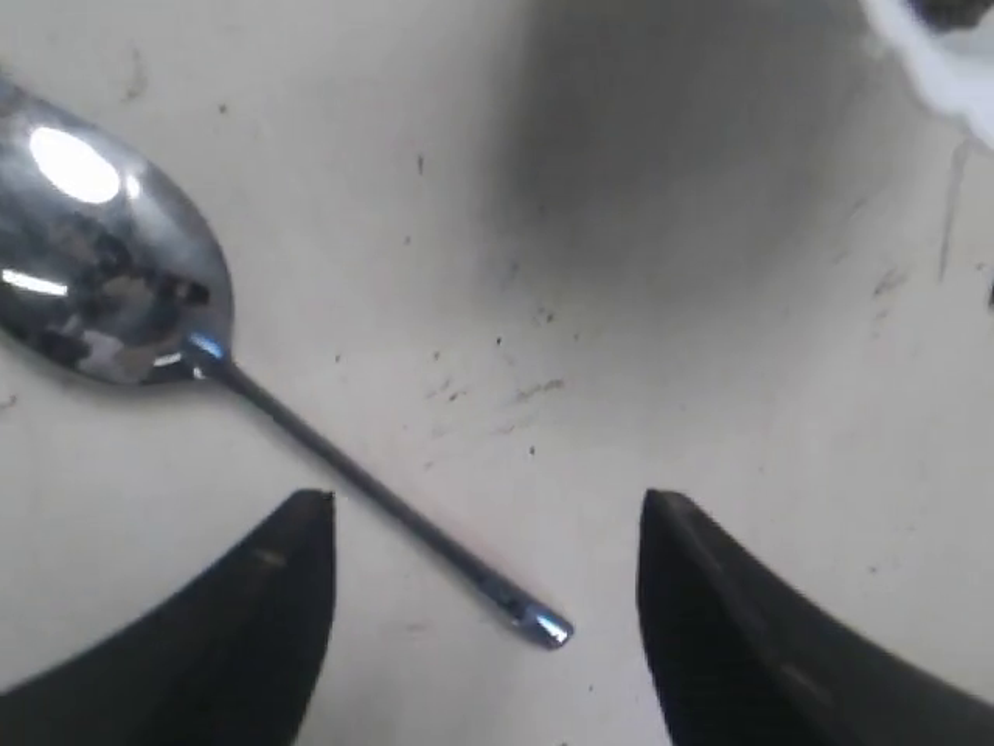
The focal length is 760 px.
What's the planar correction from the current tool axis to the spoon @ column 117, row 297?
To center the spoon @ column 117, row 297 on the tool axis, the gripper moves 6.9 centimeters to the left and 3.0 centimeters up.
